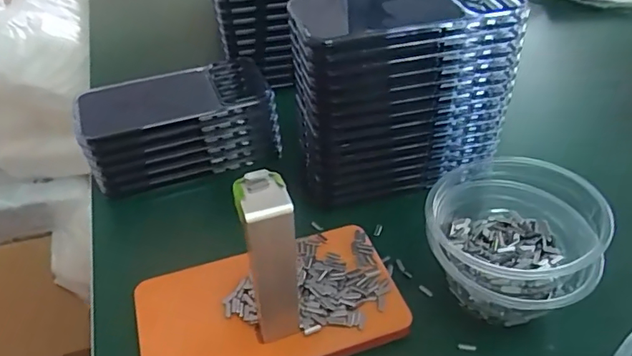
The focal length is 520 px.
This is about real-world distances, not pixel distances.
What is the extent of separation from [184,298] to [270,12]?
11.39 inches

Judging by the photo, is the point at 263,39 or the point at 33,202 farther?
the point at 33,202

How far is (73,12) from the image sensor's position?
0.733m

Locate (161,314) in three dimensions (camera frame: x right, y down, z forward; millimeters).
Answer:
(-103, 91, 350)

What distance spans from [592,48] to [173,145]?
1.945 ft

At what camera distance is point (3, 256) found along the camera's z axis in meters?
0.822

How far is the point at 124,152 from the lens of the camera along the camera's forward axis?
0.437 metres

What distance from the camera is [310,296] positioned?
0.354 metres

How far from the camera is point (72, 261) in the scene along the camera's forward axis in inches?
31.17

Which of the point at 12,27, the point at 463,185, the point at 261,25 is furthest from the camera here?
the point at 12,27

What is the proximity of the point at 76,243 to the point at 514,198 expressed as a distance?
2.127 feet

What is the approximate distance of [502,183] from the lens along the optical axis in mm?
375

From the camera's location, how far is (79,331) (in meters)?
0.867

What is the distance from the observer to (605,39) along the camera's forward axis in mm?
701

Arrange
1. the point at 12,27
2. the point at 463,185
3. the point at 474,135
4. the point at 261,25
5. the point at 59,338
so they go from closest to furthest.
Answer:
1. the point at 463,185
2. the point at 474,135
3. the point at 261,25
4. the point at 12,27
5. the point at 59,338

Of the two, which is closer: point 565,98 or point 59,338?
point 565,98

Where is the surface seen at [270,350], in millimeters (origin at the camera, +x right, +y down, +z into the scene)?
(-28, 109, 330)

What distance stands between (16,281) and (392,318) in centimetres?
72.0

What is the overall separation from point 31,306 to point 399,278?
2.308 feet

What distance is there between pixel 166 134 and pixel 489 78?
263mm

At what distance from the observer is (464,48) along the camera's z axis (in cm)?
36.0

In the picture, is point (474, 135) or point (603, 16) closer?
point (474, 135)

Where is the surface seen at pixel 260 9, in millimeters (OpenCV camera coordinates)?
(-54, -164, 509)
